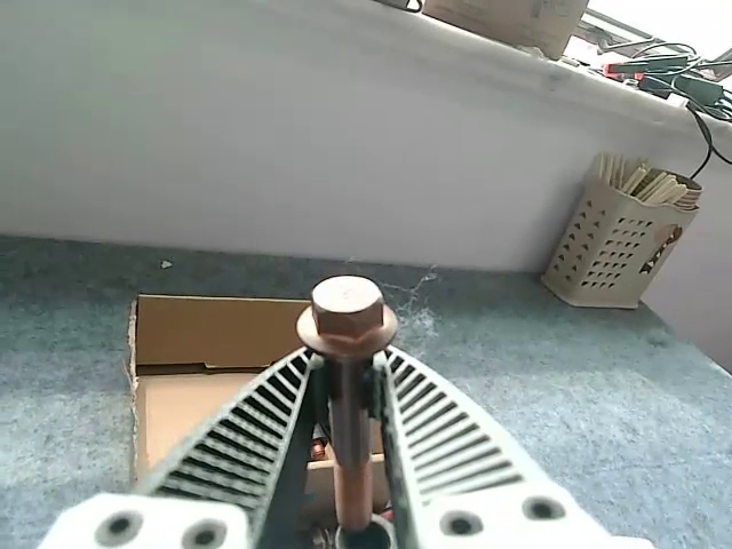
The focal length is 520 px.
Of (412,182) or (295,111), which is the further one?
(412,182)

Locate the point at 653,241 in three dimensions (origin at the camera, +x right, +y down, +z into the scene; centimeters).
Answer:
(37.4, -4.2, 67.4)

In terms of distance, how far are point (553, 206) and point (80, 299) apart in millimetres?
549

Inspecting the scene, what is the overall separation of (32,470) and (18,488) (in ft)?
0.04

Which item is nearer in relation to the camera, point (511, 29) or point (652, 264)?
point (511, 29)

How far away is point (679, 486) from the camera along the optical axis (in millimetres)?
438

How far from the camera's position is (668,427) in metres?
0.51

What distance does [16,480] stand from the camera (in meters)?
0.28

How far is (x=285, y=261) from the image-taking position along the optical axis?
21.95 inches

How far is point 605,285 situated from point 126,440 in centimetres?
60.0

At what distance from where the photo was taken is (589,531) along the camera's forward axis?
0.07 meters

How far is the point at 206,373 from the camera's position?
1.261 feet

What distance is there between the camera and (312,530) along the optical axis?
302mm

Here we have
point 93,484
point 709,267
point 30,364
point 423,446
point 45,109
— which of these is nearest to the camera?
point 423,446

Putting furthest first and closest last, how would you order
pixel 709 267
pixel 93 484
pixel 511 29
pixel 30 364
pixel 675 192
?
pixel 709 267, pixel 675 192, pixel 511 29, pixel 30 364, pixel 93 484

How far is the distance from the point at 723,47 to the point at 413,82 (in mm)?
1028

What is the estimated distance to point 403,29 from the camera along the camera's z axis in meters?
0.45

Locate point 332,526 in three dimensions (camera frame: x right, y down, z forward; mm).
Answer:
(-20, 151, 310)

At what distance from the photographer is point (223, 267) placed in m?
0.51

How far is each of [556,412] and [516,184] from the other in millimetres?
283

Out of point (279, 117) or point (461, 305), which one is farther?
point (461, 305)

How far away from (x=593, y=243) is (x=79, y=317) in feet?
1.88

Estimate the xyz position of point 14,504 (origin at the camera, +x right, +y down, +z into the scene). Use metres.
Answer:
(-0.184, 0.120, 0.268)
